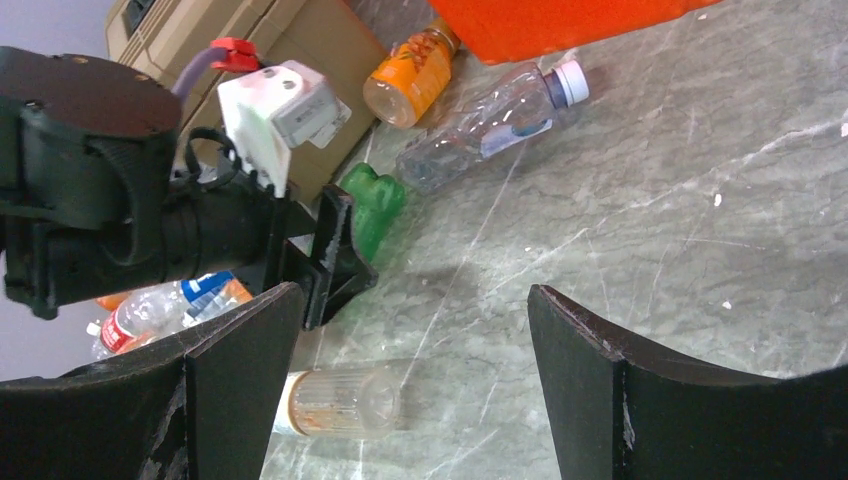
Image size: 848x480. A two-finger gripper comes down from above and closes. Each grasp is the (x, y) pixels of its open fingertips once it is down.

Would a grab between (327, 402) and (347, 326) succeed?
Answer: No

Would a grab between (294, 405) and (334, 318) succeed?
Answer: No

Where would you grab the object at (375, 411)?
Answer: [[336, 450], [346, 358]]

